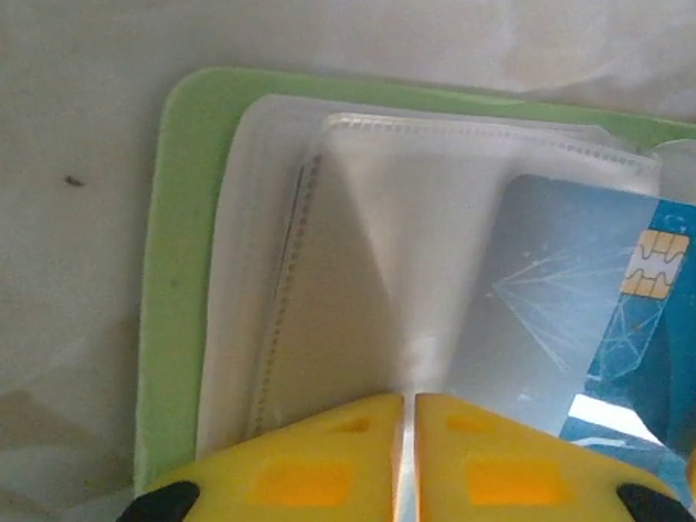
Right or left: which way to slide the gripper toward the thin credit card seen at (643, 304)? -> right
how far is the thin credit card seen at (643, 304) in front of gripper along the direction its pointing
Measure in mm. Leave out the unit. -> 9
